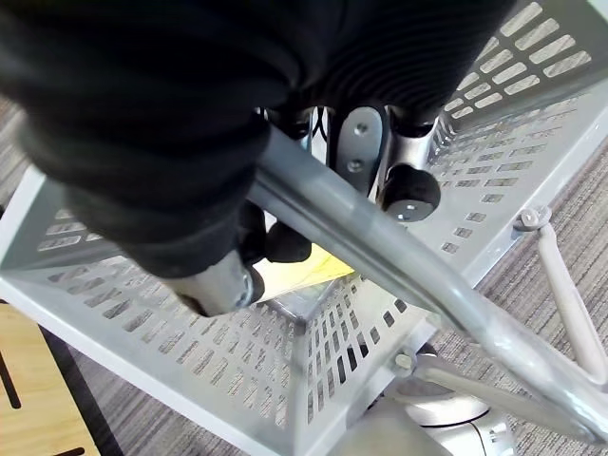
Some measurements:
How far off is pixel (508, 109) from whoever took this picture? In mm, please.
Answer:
279 mm, roughly.
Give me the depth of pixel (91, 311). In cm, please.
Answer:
Maybe 21 cm.
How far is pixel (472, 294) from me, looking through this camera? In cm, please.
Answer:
About 9 cm from the camera.
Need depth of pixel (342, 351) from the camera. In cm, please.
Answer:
Roughly 26 cm.
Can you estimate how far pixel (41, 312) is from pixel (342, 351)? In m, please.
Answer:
Somewhere around 0.23 m.
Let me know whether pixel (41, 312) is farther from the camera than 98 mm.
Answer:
yes
